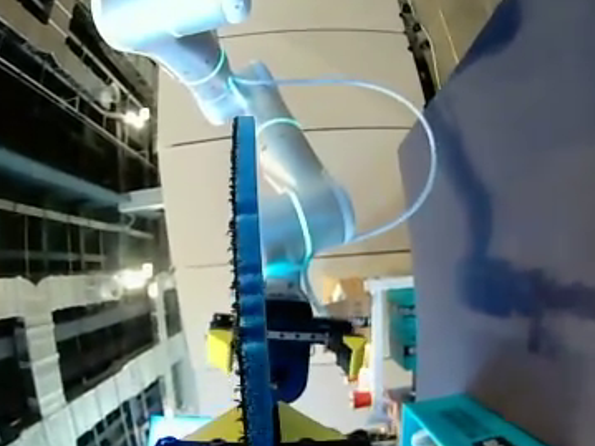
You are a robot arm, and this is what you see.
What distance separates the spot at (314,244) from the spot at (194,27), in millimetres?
328 millimetres
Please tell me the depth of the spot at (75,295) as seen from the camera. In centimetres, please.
515.9 centimetres
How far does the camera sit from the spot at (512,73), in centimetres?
42.2 centimetres
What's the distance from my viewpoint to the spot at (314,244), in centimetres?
49.4 centimetres
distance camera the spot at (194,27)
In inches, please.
13.8 inches
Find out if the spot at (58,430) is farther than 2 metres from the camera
yes
